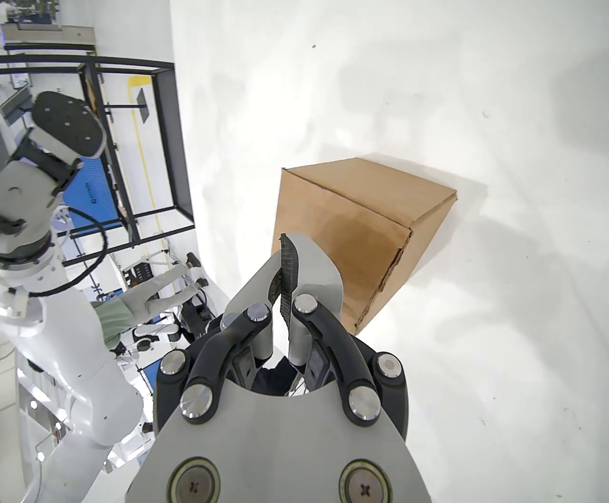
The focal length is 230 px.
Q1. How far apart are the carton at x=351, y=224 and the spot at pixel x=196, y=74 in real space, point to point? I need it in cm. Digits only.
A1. 33.4

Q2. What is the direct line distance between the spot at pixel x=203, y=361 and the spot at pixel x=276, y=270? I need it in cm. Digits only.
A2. 5.3

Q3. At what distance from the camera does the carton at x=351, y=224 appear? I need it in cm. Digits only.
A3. 11.5

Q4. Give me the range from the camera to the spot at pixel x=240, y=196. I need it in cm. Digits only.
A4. 33.4

